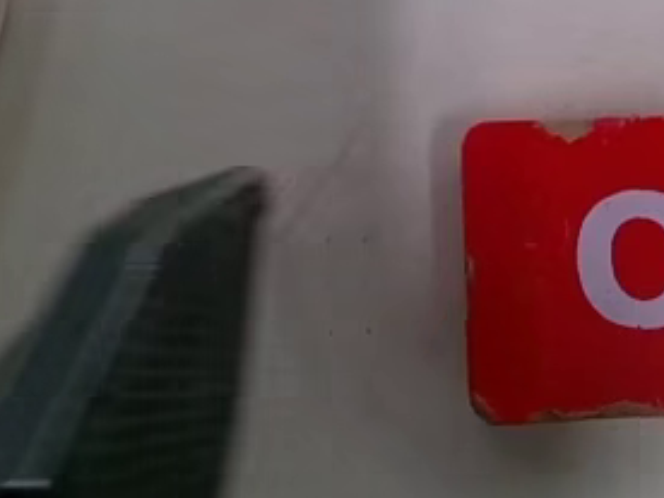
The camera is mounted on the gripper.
Give the depth of the point at x=491, y=265 relative to the camera. Report lengths in m.
Answer:
~0.10 metres
Is the point at x=537, y=215 nearer to the camera than the point at x=126, y=395, or the other way round?
Answer:
The point at x=126, y=395
Depth to the point at x=427, y=472, please. Report lengths in m.
Answer:
~0.11 metres
Please tell me the depth of the point at x=494, y=395 as seen from the camera. Report lengths in m.
Answer:
~0.10 metres
